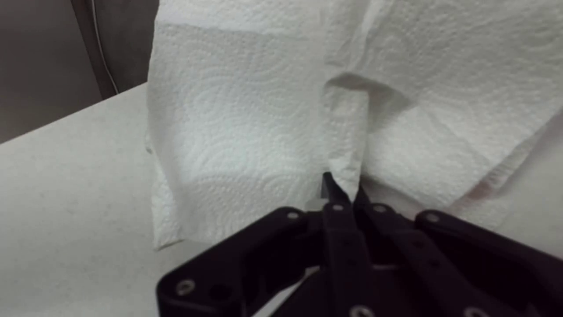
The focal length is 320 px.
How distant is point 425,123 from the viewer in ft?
0.465

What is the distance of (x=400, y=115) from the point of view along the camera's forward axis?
0.473ft

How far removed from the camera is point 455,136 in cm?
13.9

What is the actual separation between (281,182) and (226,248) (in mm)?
61

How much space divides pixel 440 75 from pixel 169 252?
0.186 metres

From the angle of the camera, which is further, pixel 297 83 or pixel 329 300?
pixel 297 83

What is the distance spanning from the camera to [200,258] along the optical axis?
96 mm

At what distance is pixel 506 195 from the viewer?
0.153 meters

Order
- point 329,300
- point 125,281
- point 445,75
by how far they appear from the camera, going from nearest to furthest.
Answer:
point 329,300 → point 445,75 → point 125,281

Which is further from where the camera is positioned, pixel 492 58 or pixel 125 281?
pixel 125 281

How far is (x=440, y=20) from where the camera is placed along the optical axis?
12.4 cm

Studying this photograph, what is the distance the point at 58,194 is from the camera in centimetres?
23.2

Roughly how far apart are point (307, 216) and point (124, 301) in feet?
0.579

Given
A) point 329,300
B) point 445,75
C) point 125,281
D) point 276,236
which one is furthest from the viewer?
point 125,281

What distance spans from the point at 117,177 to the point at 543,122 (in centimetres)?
23.4

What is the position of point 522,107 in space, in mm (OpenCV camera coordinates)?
(98, -22, 132)

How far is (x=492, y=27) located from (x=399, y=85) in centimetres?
3.8

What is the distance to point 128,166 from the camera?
211 millimetres

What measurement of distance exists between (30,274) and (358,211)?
0.875 ft

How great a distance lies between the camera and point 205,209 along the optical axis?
0.167 meters

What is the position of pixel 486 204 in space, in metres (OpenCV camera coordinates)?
(0.098, 0.022, 0.156)

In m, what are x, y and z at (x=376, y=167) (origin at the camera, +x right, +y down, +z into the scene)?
(0.043, 0.003, 0.150)

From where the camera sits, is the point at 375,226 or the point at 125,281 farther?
the point at 125,281
